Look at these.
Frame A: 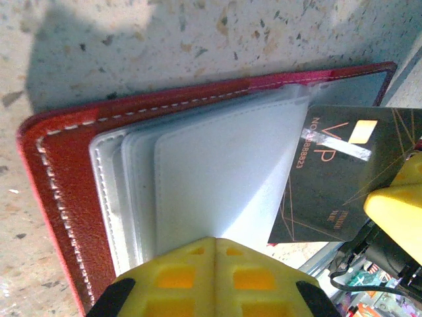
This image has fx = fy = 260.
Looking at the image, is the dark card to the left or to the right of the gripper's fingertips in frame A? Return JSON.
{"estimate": "right"}
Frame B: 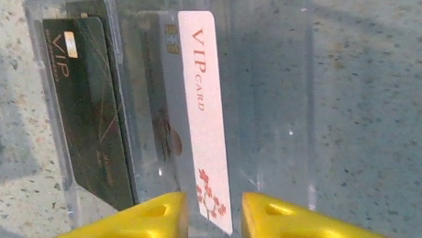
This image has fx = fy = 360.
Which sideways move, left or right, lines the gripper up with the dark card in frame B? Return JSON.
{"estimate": "left"}
